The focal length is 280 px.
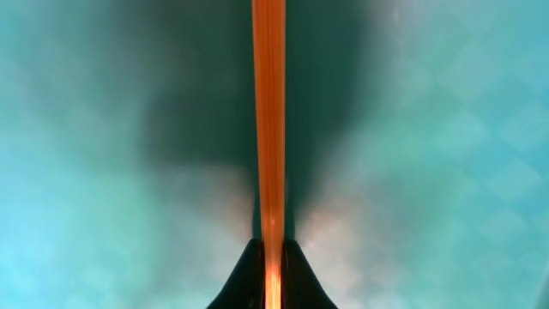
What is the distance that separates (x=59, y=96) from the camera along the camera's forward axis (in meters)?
0.08

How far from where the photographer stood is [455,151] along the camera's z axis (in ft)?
0.27

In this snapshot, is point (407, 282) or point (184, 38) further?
point (407, 282)

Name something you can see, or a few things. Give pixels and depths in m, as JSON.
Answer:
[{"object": "chopstick", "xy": [271, 112], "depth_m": 0.077}]

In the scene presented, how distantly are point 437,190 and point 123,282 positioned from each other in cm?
12.5

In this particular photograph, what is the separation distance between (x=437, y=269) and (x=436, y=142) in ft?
0.17

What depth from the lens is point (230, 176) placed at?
0.295 ft

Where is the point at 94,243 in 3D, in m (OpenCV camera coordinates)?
(-0.068, 0.035, 0.106)

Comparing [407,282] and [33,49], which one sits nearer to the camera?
[33,49]

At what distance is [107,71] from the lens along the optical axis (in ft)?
0.25

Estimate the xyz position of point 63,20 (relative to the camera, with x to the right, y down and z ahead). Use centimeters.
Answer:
(-5.4, -3.5, 7.2)

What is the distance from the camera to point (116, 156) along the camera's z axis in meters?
0.09

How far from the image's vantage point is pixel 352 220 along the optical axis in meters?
0.10

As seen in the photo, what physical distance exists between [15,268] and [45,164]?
5.9 cm

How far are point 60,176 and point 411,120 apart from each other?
113 mm

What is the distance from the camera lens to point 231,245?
10.2 centimetres

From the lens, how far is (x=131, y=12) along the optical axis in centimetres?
7.0

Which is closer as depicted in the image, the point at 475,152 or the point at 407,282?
the point at 475,152
